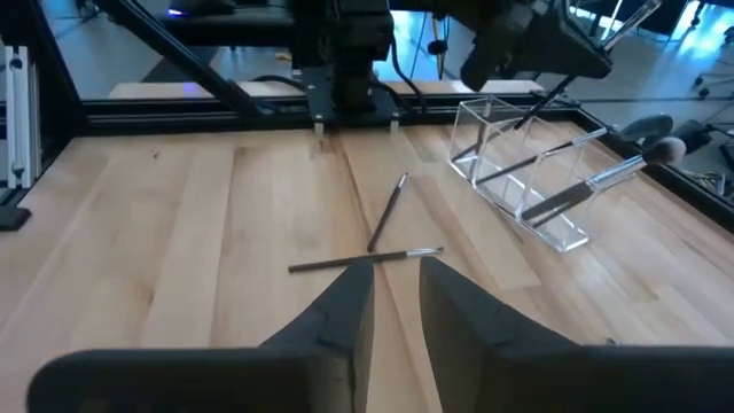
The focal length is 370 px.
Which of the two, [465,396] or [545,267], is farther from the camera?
[545,267]

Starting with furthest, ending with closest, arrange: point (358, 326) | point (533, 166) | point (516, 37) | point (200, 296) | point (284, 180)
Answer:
point (284, 180) > point (533, 166) > point (200, 296) > point (516, 37) > point (358, 326)

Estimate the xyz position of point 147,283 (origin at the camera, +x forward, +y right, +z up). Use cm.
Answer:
(29.5, -17.3, -6.0)

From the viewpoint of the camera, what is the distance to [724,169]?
2163mm

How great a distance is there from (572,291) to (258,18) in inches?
28.44

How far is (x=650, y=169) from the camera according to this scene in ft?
1.567

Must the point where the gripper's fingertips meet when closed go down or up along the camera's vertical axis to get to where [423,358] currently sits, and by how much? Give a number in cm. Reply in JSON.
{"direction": "down", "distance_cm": 8.8}

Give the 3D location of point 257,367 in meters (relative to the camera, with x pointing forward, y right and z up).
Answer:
(0.035, -0.010, -0.015)

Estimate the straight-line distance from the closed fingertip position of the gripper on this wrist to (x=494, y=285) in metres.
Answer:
0.240

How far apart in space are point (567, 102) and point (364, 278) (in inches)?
25.80

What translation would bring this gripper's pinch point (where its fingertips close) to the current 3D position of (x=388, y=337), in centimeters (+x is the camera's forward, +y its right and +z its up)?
(16.4, 0.8, -7.7)

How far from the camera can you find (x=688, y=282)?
0.337 m

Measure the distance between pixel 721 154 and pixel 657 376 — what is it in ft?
10.475

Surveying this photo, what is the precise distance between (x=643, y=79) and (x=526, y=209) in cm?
418.7

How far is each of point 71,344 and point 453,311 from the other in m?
0.288

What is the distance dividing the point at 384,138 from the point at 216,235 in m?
0.267

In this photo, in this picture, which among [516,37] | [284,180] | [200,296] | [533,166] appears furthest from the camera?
[284,180]

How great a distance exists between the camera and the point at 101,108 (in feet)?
1.592

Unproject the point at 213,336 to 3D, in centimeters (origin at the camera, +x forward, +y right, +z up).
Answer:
(26.4, -10.7, -9.1)

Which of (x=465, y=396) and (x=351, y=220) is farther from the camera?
(x=351, y=220)

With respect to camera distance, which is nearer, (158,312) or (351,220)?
(158,312)

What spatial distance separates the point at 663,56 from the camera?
409.8 cm

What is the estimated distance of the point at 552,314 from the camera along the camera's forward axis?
29.9cm

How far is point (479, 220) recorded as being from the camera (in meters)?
0.386

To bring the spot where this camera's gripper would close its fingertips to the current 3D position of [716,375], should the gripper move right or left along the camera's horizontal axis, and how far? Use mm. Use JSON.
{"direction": "right", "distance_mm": 23}

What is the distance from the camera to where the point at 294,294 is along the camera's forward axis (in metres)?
0.298

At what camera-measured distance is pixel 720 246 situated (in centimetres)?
38.0
